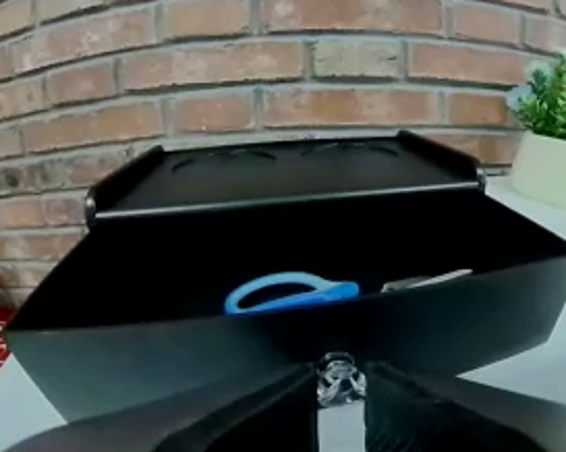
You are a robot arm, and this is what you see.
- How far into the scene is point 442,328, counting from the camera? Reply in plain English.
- Approximately 12 centimetres.
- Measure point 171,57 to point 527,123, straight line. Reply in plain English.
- Close to 47 centimetres.
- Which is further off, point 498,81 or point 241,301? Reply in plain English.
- Point 498,81 is the more distant one.
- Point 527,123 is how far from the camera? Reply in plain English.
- The depth is 31 centimetres.
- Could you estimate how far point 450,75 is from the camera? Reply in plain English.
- Approximately 35 centimetres.
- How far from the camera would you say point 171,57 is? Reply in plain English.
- Looks like 36 centimetres.
